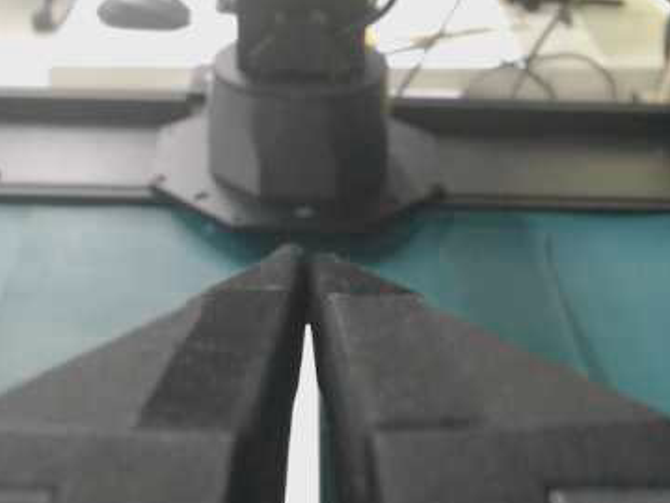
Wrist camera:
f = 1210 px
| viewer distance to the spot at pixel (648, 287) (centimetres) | 71.2 |
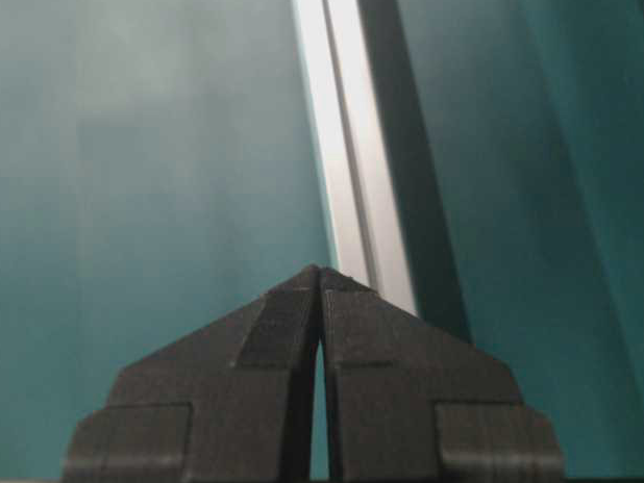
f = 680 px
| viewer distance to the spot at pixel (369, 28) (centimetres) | 38.0 |
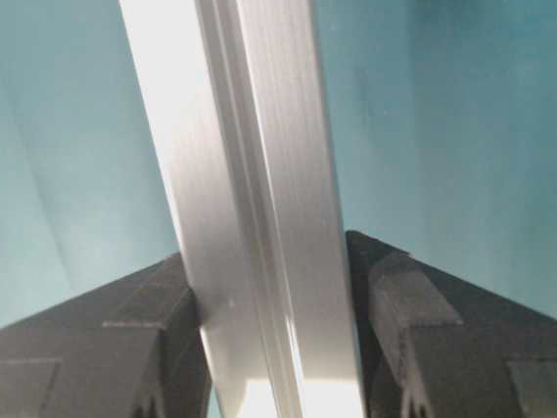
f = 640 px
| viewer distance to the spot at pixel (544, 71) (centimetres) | 35.0 |
